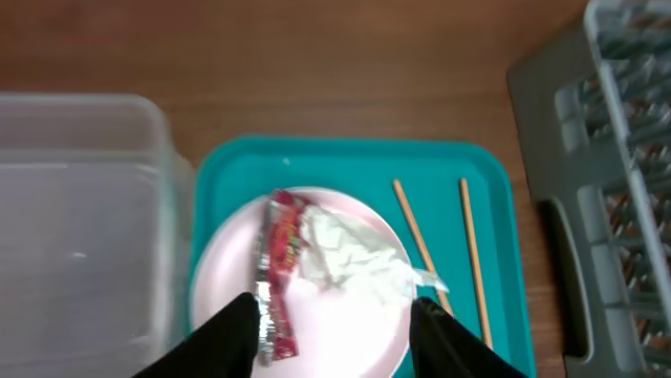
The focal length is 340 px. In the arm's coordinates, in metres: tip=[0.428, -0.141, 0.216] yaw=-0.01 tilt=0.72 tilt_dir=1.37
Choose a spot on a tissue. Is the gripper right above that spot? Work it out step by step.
Tissue: at (351, 252)
Where the gripper would land: (295, 287)
Gap right in the picture: about 0.048 m
Gap up in the picture: about 0.031 m
Picture right, in the arm's axes = (cos(yaw), sin(yaw)) = (cos(-0.01), sin(-0.01)) = (1.000, -0.010)
Picture up, in the arm's axes = (-sin(yaw), cos(yaw)) = (0.010, 1.000)
Move = gap right * picture right + gap up * picture up = 0.048 * (1.000, -0.010) + 0.031 * (0.010, 1.000) = (0.048, 0.031) m
Goal = tip + move = (0.428, -0.141) + (0.048, 0.031) = (0.476, -0.110) m
Distance to move = sqrt(0.048^2 + 0.031^2) = 0.057 m
Lined up (within 0.02 m)? 0.057 >= 0.02, so no
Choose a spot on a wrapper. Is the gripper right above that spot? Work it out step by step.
Wrapper: at (275, 261)
Where the gripper would land: (295, 287)
Gap right in the picture: about -0.019 m
Gap up in the picture: about 0.021 m
Picture right, in the arm's axes = (cos(yaw), sin(yaw)) = (cos(-0.01), sin(-0.01)) = (1.000, -0.010)
Picture up, in the arm's axes = (-sin(yaw), cos(yaw)) = (0.010, 1.000)
Move = gap right * picture right + gap up * picture up = -0.019 * (1.000, -0.010) + 0.021 * (0.010, 1.000) = (-0.019, 0.021) m
Goal = tip + move = (0.428, -0.141) + (-0.019, 0.021) = (0.409, -0.120) m
Distance to move = sqrt((-0.019)^2 + 0.021^2) = 0.028 m
Lined up (within 0.02 m)? 0.028 >= 0.02, so no
